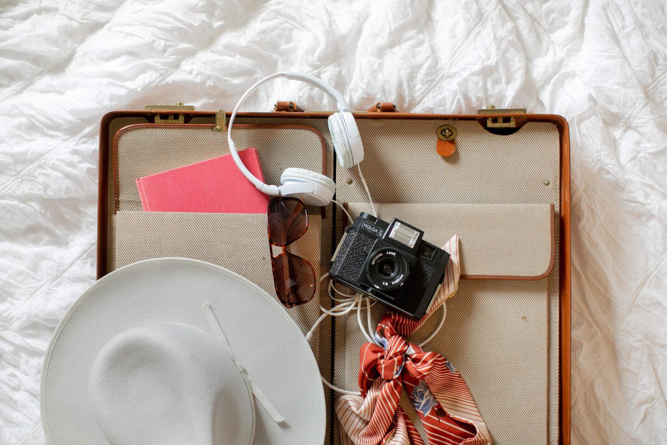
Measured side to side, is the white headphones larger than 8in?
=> No
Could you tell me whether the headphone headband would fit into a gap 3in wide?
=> No
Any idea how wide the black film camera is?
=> 5.3in
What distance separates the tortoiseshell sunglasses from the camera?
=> 29.5in
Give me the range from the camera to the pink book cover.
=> 31.0in
